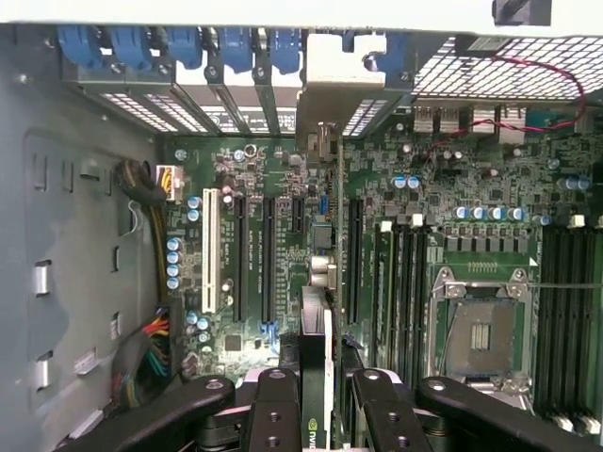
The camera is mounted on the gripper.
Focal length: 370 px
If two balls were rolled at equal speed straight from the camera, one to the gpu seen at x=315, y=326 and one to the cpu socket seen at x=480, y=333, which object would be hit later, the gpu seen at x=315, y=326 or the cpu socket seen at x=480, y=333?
the cpu socket
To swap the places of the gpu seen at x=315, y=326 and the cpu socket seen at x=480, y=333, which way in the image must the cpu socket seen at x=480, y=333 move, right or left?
left
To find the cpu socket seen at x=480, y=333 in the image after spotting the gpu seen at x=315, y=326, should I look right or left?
right
